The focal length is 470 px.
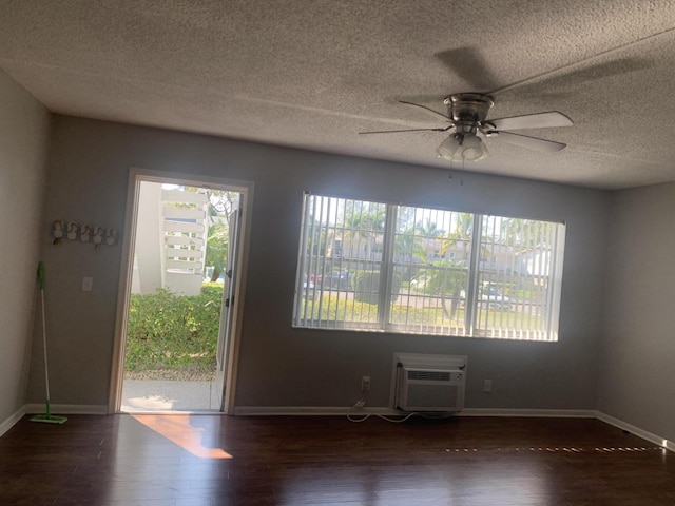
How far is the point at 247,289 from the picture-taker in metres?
3.97

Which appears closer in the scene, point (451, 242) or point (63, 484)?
point (63, 484)

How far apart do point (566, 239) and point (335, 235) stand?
2.40 meters

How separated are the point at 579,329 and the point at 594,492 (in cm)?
206

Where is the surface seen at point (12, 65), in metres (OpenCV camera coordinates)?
(-1.84, -1.06, 2.65)

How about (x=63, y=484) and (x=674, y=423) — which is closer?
(x=63, y=484)

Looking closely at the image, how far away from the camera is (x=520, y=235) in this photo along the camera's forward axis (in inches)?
183

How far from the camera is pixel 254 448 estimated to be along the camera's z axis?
3.31m

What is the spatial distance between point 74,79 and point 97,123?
3.15 feet

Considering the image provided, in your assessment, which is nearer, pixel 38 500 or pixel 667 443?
pixel 38 500

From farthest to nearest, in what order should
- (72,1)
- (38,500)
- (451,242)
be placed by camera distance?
(451,242) → (38,500) → (72,1)

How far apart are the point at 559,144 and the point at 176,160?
9.32 feet

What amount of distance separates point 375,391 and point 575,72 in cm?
305

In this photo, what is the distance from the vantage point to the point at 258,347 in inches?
158

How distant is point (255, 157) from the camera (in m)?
4.00

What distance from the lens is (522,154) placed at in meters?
3.70

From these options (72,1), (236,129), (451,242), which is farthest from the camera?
(451,242)

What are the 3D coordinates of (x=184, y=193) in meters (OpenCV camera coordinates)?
(-1.99, -0.77, 6.07)

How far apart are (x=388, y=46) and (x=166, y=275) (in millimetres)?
4960

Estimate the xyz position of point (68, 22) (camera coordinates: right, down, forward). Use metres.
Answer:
(-1.20, -1.03, 2.08)

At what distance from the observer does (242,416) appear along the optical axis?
3.93 meters

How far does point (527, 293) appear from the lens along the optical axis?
4680 millimetres

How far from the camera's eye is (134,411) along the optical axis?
384 cm
